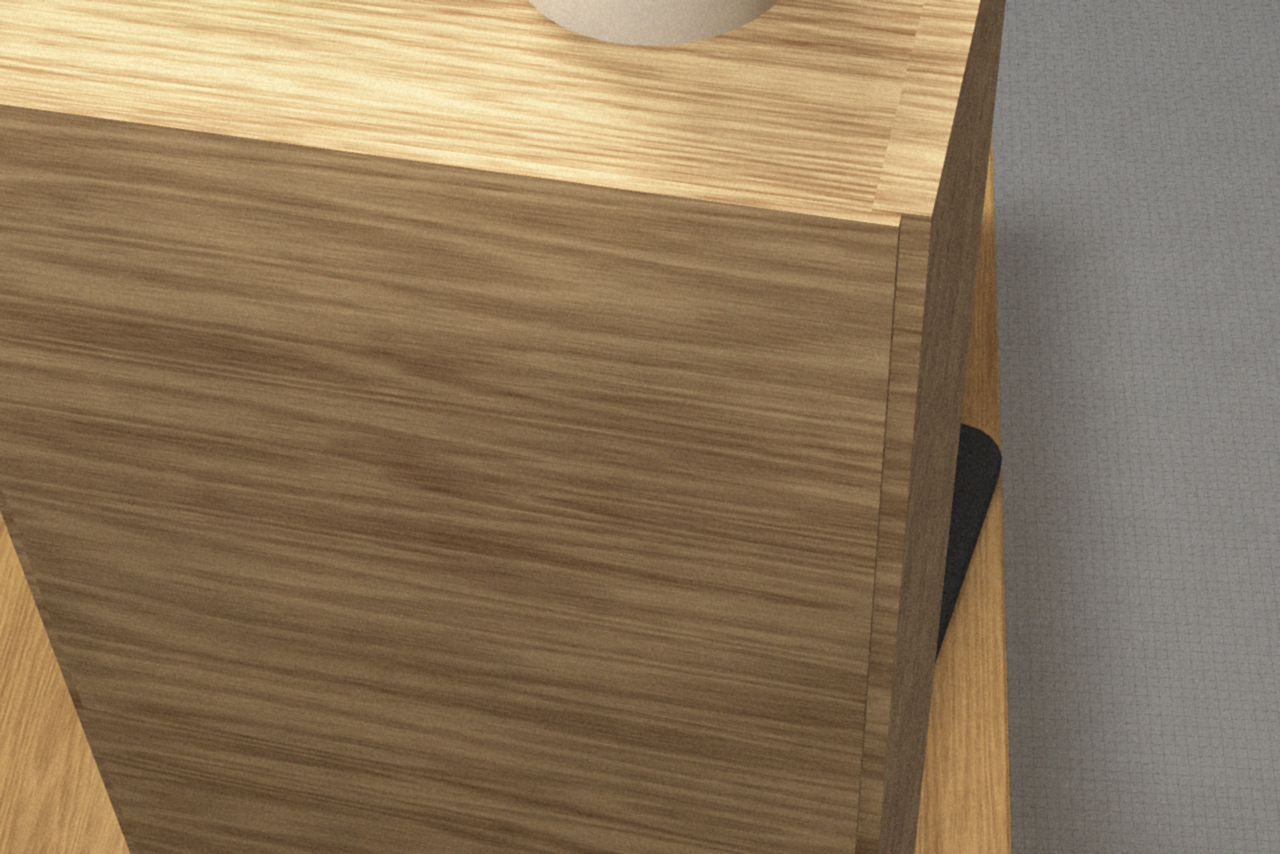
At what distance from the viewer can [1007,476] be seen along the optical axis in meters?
2.244

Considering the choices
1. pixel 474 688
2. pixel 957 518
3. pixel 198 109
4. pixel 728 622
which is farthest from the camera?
pixel 957 518

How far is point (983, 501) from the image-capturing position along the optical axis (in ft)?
3.999

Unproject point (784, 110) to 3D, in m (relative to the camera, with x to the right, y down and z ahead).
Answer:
(0.029, -0.064, 0.456)

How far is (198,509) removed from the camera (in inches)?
21.85

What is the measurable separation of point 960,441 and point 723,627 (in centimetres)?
72.7

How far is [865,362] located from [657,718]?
0.149 m

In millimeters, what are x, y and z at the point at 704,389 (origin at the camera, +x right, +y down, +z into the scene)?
(14, -8, 479)

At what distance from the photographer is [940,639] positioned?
1.160 m

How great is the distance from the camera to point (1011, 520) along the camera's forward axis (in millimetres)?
2206

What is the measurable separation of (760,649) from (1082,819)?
59.29 inches

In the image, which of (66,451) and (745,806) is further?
(745,806)

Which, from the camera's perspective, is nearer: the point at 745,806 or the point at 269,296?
the point at 269,296

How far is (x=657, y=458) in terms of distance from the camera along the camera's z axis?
0.499 metres

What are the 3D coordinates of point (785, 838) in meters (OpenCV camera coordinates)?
(0.039, 0.110, 0.602)

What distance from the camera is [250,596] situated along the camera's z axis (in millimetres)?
578

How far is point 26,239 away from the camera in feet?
1.625

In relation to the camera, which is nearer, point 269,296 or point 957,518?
point 269,296

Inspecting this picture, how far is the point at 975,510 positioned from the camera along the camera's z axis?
1215mm

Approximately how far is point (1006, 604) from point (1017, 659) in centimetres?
6.4

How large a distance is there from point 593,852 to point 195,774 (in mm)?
119

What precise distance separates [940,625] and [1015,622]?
3.222 feet

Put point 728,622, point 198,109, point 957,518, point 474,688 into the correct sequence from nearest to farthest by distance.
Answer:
point 198,109, point 728,622, point 474,688, point 957,518
